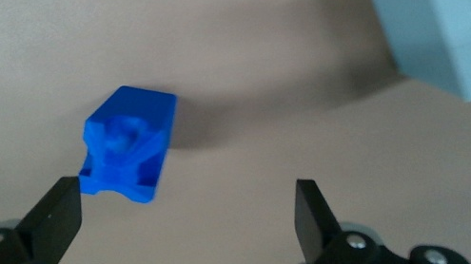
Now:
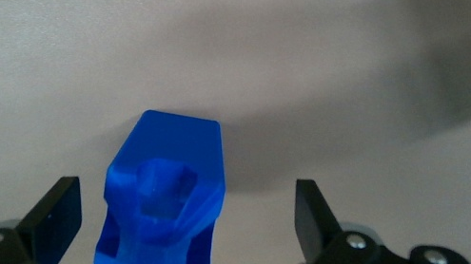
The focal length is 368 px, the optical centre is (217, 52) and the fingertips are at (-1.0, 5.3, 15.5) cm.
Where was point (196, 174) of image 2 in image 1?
[148, 125]
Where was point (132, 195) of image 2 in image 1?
[101, 138]
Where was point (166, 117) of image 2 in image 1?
[135, 90]
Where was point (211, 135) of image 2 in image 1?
[167, 103]
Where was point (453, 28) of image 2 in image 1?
[354, 25]
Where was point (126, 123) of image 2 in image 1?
[104, 96]
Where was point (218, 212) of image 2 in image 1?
[162, 151]
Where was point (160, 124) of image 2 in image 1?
[129, 95]
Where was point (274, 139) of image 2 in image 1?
[217, 109]
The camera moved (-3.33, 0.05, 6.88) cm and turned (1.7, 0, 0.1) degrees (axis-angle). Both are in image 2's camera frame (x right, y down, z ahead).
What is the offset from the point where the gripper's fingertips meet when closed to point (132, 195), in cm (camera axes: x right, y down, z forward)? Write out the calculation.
Match in image 1: (101, 138)
Lens distortion: small
With the camera's turn undone = (101, 138) rotated by (-1.7, 0, -0.1) degrees = (100, 150)
Parallax in y = 150 - 195 = -45 px
Pixels from centre = 150 - 52 = 98 px
Depth = (focal length * move down - pixels from centre * move ahead) / parallax = (368 * 0.05 - 98 * 6.88) / (-45) = (18.4 - 674.24) / (-45) = -655.84 / (-45) = 14.6 cm
Right of the camera = (x - centre x) * depth / focal length = (132 - 217) * 14.6 / 368 = -3.4 cm
Down from the camera = (y - centre y) * depth / focal length = (195 - 52) * 14.6 / 368 = 5.7 cm
Offset = (right, down, depth) - fingertips = (-3.4, 5.7, 14.6) - (-1.0, 5.3, 15.5) = (-2.4, 0.4, -0.9) cm
If I closed now, would that point be between the fingertips? maybe
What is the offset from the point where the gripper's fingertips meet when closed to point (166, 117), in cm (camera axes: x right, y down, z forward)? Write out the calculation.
Match in image 1: (135, 90)
Lens distortion: small
With the camera's turn undone = (135, 90) rotated by (-1.7, 0, -0.1) degrees = (135, 101)
Parallax in x = 135 - 166 = -31 px
Pixels from centre = 135 - 217 = -82 px
Depth = (focal length * move right - pixels from centre * move ahead) / parallax = (368 * (-3.33) - (-82) * 6.88) / (-31) = (-1225.44 - (-564.16)) / (-31) = -661.28 / (-31) = 21.3 cm
Right of the camera = (x - centre x) * depth / focal length = (166 - 217) * 21.3 / 368 = -3.0 cm
Down from the camera = (y - centre y) * depth / focal length = (117 - 52) * 21.3 / 368 = 3.8 cm
Offset = (right, down, depth) - fingertips = (-3.0, 3.8, 21.3) - (-1.0, 5.3, 15.5) = (-2.0, -1.5, 5.8) cm
If I closed now, would that point be between the fingertips? no
